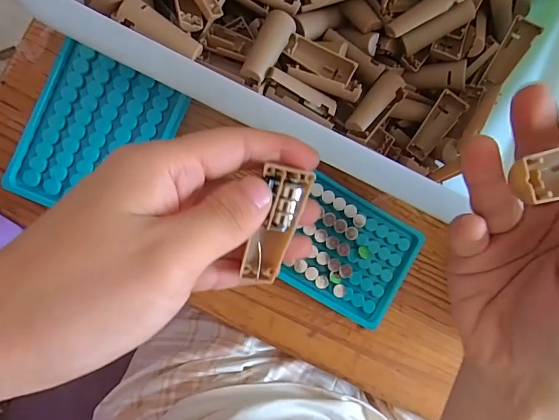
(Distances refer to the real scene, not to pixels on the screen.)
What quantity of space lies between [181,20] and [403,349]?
0.320 m

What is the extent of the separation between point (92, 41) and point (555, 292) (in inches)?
9.94

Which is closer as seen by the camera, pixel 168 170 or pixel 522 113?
pixel 168 170

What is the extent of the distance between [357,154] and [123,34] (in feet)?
0.480

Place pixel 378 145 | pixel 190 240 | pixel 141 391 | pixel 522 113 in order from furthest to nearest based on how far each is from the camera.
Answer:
pixel 141 391
pixel 378 145
pixel 522 113
pixel 190 240

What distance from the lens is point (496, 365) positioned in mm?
186

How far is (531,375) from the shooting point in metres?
0.174

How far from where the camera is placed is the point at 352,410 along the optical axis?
355 millimetres

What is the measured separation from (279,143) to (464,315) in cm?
12.2

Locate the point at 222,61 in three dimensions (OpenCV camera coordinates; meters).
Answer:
(-0.039, -0.101, 0.273)

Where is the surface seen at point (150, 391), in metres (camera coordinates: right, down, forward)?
(-0.110, 0.155, 0.342)

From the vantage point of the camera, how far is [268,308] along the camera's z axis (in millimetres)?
351

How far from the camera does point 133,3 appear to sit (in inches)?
9.20

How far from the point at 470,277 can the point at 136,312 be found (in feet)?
0.490

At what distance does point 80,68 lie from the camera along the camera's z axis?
29.8cm

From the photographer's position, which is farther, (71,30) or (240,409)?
(240,409)

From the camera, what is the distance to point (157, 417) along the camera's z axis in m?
0.331

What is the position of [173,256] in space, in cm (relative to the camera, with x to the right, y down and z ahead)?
(-3.1, 1.4, 11.7)

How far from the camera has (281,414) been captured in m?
0.330

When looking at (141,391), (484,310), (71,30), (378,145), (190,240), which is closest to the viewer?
(190,240)

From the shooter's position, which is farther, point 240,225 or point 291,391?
point 291,391

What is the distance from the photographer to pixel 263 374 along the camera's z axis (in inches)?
13.91

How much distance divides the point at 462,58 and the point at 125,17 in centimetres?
22.5
